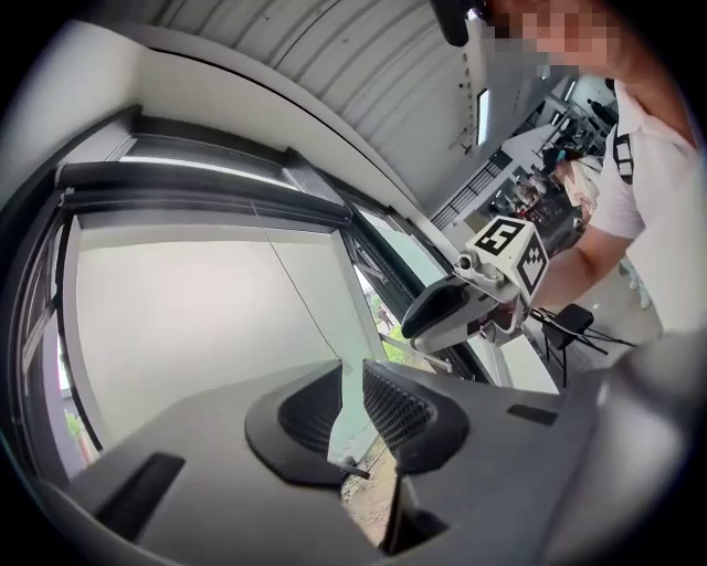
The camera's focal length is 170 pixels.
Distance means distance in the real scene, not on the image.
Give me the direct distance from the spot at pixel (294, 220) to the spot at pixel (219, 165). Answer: roughly 22.3 inches
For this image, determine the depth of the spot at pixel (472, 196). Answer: roughly 137.2 inches
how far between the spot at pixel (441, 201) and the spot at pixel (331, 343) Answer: roughly 190.3 inches
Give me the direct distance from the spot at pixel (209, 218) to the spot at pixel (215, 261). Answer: roughly 4.0 inches
